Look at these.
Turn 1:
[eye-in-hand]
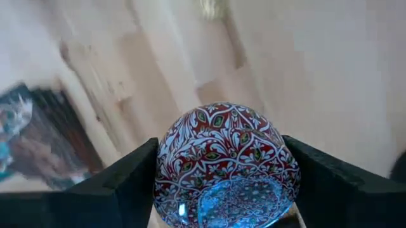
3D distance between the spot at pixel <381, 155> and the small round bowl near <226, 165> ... 35 centimeters
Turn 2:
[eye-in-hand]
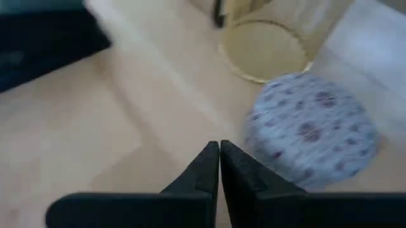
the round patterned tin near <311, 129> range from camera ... 10 centimeters
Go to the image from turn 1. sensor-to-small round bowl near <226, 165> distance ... 7 centimeters
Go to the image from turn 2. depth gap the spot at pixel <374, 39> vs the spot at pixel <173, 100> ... 3 centimeters
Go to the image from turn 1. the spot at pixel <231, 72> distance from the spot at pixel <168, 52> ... 9 centimeters
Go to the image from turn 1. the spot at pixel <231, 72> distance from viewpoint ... 29 centimeters
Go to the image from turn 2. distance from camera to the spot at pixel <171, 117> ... 14 centimeters
